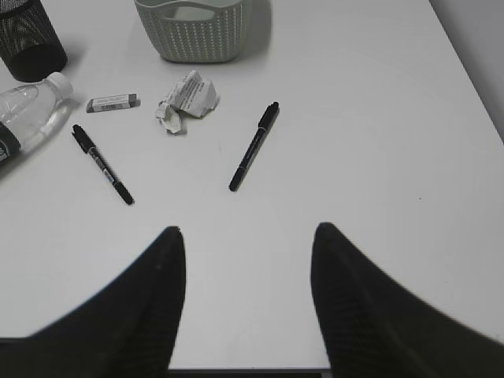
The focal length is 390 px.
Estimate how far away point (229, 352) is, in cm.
31.2
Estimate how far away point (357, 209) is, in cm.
39.0
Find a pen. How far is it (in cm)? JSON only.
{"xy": [90, 149], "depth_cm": 44.0}
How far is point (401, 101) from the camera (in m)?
0.483
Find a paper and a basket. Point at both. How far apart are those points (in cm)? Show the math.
Paper: at (193, 96), depth ≈ 46.4 cm
Basket: at (203, 31), depth ≈ 48.3 cm
Gap across the image ≈ 8.5 cm
Depth gap = 48.3 − 46.4 = 1.9 cm
Distance = √(gap across the image² + depth gap²) = √(8.5² + 1.9²) = 8.7 cm
